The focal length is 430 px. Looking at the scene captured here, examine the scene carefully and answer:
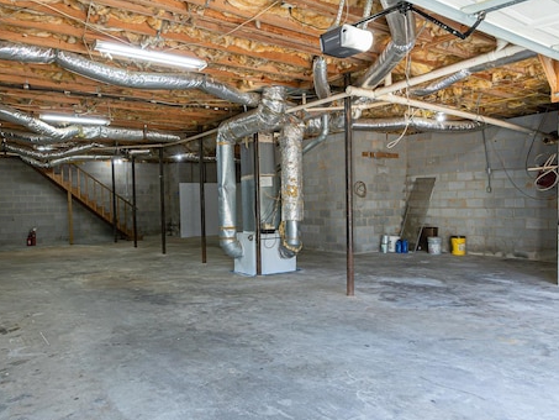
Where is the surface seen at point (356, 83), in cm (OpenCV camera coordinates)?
(81, -136, 467)

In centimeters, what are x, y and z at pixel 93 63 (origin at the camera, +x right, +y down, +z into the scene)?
(-168, -132, 373)

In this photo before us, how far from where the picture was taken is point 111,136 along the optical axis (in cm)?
703

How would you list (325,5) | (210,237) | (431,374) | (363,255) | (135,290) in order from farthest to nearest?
(210,237), (363,255), (135,290), (325,5), (431,374)

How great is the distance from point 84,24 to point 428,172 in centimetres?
687

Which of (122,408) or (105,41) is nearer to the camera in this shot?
(122,408)

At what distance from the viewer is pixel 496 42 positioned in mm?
3786

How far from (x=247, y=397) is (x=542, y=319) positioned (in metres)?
2.75

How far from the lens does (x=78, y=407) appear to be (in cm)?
214

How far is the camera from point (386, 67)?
366cm

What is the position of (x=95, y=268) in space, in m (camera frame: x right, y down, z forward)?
(-2.89, 0.92, 6.58)

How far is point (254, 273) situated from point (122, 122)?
3.39 metres

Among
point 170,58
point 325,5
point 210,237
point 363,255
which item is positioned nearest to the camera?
point 325,5

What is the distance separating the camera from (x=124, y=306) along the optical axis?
417 cm

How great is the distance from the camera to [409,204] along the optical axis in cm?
867

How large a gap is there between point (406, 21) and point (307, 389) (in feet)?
8.08

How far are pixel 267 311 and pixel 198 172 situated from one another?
9269mm

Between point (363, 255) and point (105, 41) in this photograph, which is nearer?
point (105, 41)

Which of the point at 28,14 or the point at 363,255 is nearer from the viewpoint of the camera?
the point at 28,14

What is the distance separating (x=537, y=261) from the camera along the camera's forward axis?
7.03m

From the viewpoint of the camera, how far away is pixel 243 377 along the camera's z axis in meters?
2.52

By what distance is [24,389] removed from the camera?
2.32m

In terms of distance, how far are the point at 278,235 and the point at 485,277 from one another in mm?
2662
